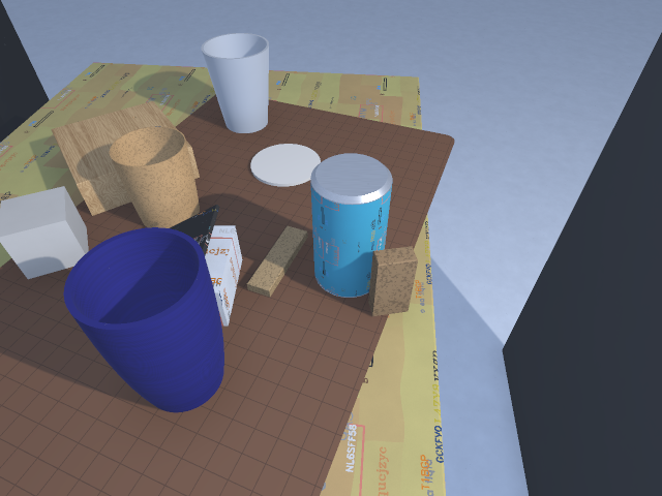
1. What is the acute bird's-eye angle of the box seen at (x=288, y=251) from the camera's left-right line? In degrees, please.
68
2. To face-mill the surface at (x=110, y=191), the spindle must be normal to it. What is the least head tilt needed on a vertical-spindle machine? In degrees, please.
90
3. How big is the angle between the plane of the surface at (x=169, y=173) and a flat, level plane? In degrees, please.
89
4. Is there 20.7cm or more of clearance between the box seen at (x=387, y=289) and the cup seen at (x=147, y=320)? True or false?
false
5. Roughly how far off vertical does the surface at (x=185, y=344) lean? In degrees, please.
1
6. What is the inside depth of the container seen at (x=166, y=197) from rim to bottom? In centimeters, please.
8.2
